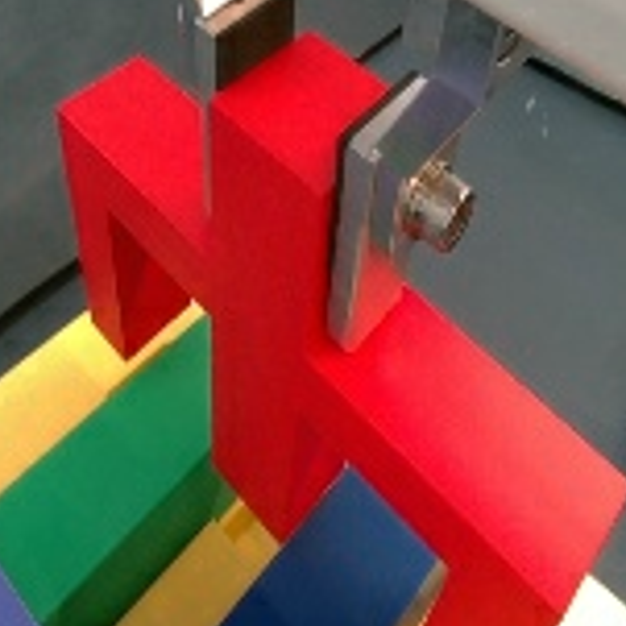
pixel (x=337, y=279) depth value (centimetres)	12.8
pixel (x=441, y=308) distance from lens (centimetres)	38.6
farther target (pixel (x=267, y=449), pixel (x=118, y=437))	pixel (x=118, y=437)
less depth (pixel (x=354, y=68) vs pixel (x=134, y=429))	pixel (x=354, y=68)
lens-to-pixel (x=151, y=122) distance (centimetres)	17.8
